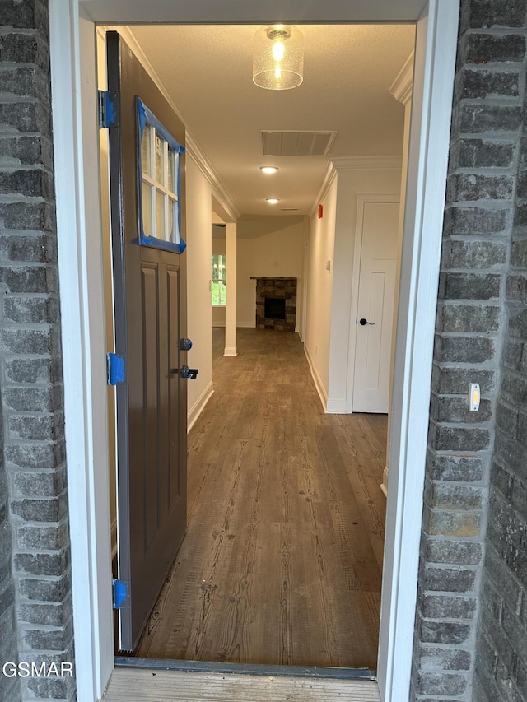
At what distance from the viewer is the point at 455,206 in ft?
3.73

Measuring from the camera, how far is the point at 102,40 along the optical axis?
183cm

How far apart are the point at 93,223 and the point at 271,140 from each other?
268cm

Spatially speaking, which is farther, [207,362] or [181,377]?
[207,362]

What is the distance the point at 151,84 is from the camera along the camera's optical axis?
1702 mm

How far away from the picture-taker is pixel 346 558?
2.26 metres

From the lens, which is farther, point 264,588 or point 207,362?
point 207,362

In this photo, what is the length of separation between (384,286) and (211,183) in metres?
2.17

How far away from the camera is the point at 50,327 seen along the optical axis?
1.19 meters

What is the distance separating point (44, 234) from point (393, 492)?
1208 millimetres

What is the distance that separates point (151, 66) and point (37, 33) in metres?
1.41

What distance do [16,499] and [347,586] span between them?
148 centimetres

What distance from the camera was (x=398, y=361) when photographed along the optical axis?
4.42 feet

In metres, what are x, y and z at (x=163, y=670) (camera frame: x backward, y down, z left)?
(-1.51, 1.06, 0.33)

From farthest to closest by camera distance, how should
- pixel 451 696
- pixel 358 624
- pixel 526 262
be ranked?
1. pixel 358 624
2. pixel 451 696
3. pixel 526 262

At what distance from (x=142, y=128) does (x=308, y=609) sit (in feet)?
6.52

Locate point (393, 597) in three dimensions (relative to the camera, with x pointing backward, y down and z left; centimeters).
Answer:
(-135, 73, -38)

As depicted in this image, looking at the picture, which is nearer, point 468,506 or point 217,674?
point 468,506

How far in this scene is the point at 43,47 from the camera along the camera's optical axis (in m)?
1.13

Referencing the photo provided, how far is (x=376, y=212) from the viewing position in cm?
438

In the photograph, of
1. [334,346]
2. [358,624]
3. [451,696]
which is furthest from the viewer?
[334,346]

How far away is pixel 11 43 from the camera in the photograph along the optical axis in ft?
3.62

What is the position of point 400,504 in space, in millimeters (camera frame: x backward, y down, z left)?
(-1300, 440, -392)
